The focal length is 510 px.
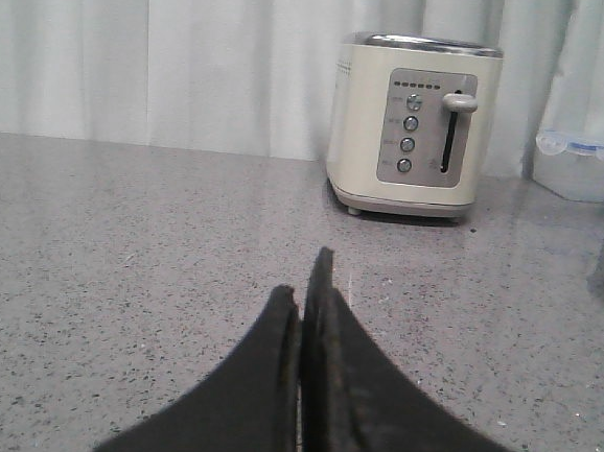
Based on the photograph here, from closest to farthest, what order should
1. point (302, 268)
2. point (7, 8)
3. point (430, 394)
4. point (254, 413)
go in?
1. point (254, 413)
2. point (430, 394)
3. point (302, 268)
4. point (7, 8)

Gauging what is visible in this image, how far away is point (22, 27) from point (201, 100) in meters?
0.253

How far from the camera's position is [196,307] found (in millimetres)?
334

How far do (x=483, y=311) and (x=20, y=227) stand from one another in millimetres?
375

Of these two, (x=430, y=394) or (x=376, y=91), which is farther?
(x=376, y=91)

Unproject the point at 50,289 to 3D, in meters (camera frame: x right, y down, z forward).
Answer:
(-0.164, 0.041, 0.342)

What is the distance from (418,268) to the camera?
0.422m

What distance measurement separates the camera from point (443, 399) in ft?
0.880

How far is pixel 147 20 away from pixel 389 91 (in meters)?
0.398

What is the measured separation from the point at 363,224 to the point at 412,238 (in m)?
0.053

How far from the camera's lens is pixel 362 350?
0.299 feet

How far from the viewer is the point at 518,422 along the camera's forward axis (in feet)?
0.841

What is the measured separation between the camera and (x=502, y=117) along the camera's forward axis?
0.744m

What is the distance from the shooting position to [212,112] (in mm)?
743

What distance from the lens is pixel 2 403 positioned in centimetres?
24.0

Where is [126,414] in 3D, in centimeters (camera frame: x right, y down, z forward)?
(-7.9, 8.6, 24.0)

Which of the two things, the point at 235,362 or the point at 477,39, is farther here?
the point at 477,39

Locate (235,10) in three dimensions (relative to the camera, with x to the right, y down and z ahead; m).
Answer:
(-0.091, -0.294, 0.694)

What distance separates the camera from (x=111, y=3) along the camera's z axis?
689mm

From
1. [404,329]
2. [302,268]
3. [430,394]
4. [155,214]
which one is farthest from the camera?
[155,214]

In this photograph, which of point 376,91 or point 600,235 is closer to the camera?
point 376,91

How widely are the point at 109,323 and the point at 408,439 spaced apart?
0.916 feet

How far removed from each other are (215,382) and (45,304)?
0.937 ft
